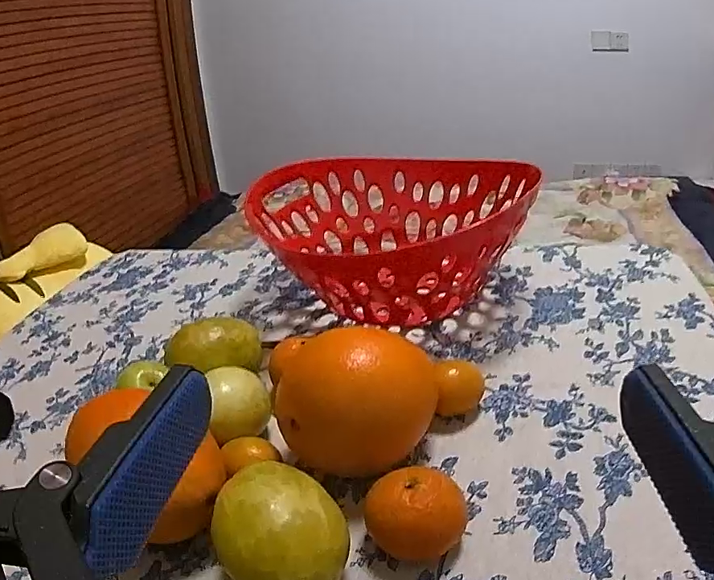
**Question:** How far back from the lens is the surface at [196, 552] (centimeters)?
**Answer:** 22.2 cm

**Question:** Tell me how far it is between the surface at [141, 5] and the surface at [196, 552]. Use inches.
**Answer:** 52.9 in

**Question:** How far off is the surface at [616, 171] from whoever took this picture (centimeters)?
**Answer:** 197.1 cm

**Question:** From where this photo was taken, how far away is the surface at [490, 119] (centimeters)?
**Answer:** 201.4 cm

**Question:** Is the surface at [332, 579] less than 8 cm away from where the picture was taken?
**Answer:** no

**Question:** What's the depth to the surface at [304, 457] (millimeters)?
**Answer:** 238 mm

